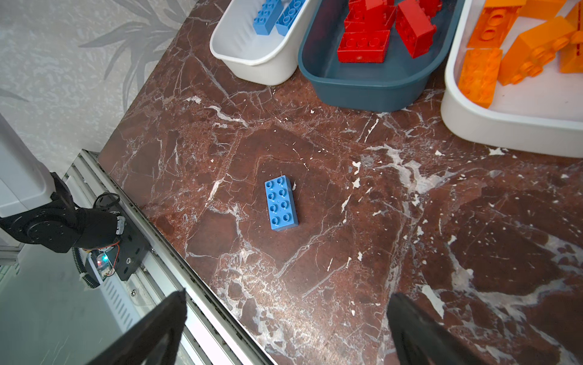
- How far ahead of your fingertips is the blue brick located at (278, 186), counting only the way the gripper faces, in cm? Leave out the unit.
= 18.6
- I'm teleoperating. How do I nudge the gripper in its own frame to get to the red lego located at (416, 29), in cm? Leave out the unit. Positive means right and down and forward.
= (+16.6, -13.2, +24.1)
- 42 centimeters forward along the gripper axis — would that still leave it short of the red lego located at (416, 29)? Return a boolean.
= False
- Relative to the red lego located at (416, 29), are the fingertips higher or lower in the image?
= Lower
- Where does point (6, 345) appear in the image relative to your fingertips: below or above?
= Below
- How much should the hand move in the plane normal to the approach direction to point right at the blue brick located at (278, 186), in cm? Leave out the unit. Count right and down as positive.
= (-0.5, +4.2)
